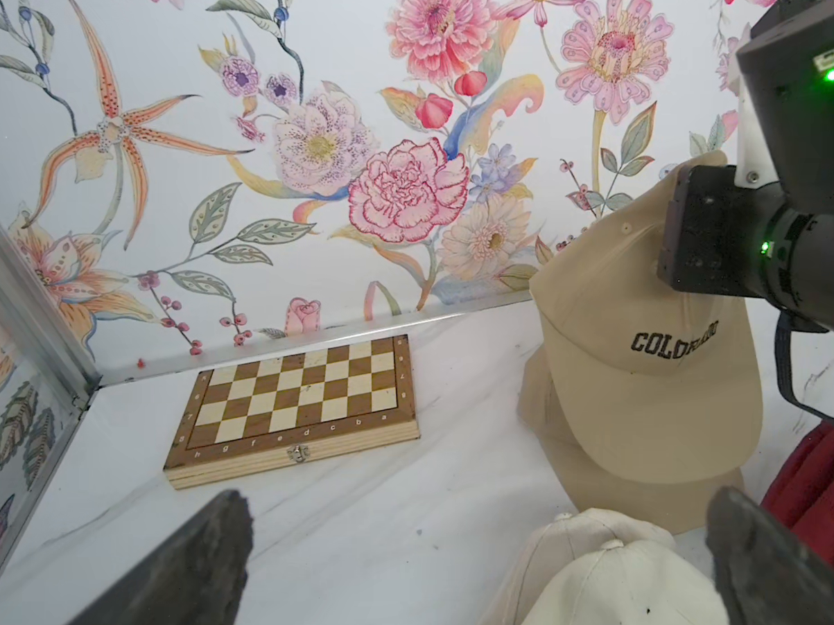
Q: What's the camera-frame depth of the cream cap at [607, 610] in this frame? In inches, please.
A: 10.0
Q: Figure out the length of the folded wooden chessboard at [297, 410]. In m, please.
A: 0.237
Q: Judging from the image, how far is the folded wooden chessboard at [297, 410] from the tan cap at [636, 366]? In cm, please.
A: 33.9
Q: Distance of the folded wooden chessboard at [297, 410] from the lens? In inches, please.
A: 18.9
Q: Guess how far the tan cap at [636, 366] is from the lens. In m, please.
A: 0.348
